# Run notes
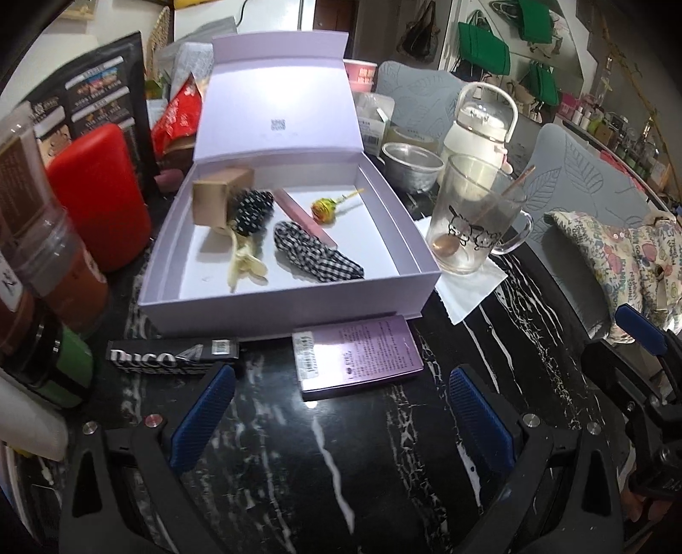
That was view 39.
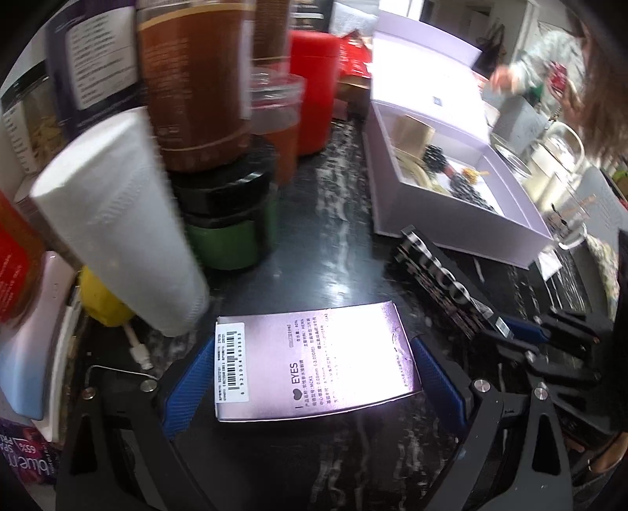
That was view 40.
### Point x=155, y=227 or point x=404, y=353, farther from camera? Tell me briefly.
Looks like point x=404, y=353.

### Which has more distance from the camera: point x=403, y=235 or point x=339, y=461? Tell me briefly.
Point x=403, y=235.

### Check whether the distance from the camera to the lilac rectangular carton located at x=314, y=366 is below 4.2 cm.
nope

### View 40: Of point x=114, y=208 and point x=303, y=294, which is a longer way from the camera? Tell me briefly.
Point x=303, y=294 lies farther out.

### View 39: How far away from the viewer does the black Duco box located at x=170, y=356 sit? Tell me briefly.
Maybe 15.2 cm.

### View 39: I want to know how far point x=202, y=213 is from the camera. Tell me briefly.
It's 21.5 cm away.

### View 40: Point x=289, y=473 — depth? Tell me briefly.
Depth: 10.3 cm.

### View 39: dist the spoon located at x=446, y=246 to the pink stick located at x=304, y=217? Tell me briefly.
Best guess: 15.1 cm.

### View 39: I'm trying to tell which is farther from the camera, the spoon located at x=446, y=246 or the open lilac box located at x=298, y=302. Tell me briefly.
Farther: the spoon

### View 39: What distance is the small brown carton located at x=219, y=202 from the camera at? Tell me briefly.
Approximately 21.2 cm.

